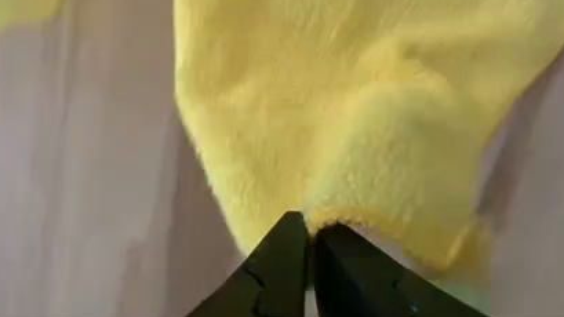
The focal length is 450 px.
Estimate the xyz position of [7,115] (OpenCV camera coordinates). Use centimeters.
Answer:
(-17.5, -2.8, 27.9)

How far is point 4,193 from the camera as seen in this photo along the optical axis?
0.295 meters

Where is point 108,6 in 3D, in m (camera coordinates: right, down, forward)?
(-0.098, -0.086, 0.248)

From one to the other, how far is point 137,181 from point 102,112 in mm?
46

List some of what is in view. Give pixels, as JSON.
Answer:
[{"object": "yellow towel", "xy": [370, 200]}]

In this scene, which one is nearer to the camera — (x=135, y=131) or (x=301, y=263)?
(x=301, y=263)

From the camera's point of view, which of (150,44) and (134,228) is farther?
(134,228)

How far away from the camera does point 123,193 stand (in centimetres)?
27.7

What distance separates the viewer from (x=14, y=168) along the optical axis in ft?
0.947

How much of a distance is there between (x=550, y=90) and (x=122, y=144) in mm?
234

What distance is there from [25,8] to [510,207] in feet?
0.955

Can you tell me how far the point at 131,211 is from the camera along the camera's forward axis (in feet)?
0.918

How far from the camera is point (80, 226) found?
0.290m

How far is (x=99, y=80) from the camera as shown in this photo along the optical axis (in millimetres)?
261

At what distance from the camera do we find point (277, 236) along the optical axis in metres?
0.089

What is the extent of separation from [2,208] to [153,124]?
0.133m

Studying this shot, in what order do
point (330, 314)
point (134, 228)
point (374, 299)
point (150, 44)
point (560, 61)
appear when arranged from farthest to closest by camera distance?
point (134, 228), point (150, 44), point (560, 61), point (330, 314), point (374, 299)

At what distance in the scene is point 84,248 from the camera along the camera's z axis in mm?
294
